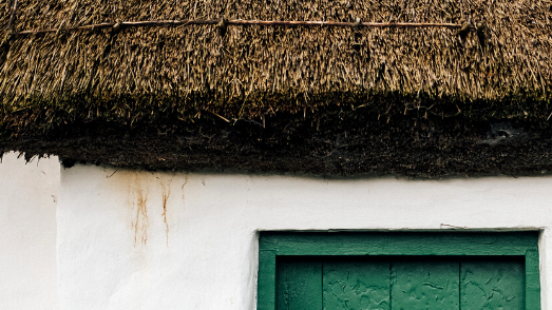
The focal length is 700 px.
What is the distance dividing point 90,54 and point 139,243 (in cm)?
73

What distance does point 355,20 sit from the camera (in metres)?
2.52

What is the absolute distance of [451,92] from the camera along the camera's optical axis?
2.38 metres

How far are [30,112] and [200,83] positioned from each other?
1.97 feet

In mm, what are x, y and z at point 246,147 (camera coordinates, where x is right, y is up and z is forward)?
(-103, 30, 2661)

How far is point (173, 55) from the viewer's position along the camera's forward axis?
2554 mm

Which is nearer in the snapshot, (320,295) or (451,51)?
(451,51)

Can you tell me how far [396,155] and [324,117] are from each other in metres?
0.33

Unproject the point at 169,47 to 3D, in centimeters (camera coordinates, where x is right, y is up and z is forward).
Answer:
(-37, 38, 257)

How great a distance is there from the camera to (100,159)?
281 centimetres

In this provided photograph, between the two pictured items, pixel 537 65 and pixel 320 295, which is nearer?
pixel 537 65

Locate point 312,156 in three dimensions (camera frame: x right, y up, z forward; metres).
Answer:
(0.14, -0.01, 2.67)

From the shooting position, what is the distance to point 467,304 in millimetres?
2798

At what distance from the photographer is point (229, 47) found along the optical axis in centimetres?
254

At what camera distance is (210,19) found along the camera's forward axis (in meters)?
2.59

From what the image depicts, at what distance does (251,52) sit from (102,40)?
53 cm

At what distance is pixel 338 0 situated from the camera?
8.57ft

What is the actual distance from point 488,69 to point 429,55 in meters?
0.22

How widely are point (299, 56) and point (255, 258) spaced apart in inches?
33.1

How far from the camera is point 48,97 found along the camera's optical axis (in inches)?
101
